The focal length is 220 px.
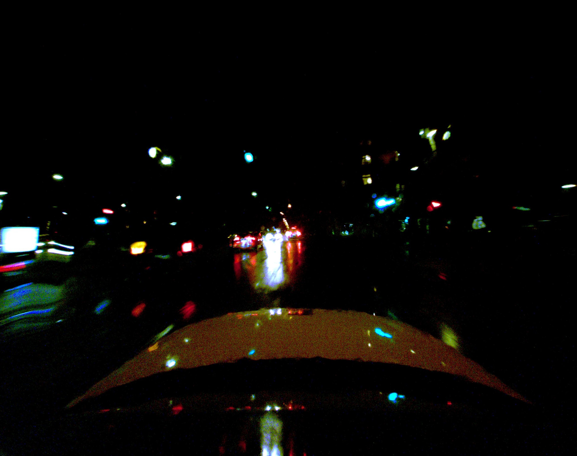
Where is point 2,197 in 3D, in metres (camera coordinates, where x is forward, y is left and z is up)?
(12.13, 16.28, 1.62)

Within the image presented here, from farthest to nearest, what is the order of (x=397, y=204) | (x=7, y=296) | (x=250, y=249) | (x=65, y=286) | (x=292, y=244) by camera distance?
(x=397, y=204) → (x=292, y=244) → (x=250, y=249) → (x=65, y=286) → (x=7, y=296)

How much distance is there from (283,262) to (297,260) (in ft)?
3.23

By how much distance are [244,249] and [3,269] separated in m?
11.8

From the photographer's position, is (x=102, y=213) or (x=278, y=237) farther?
(x=278, y=237)

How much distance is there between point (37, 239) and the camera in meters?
15.8

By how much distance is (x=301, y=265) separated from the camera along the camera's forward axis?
8.44 meters

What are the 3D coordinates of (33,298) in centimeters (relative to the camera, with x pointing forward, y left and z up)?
(530, 637, -174)

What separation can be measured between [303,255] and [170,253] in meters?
6.27

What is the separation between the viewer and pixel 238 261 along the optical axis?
16.3m

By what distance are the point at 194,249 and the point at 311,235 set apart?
4548 centimetres

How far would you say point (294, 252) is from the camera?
12.2m

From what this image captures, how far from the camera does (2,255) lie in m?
4.86

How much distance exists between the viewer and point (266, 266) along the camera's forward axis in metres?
8.32

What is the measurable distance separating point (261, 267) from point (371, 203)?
34.4 m

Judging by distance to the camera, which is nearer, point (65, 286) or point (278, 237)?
point (65, 286)

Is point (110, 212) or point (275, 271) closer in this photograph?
point (275, 271)

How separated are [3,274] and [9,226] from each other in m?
16.2

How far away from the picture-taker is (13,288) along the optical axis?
16.0 feet

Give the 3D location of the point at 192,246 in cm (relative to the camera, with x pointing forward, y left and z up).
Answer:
(711, 331, -65)

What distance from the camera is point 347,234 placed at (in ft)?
131

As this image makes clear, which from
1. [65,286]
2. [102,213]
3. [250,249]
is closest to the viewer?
[65,286]

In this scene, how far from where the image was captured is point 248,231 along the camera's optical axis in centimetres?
1648
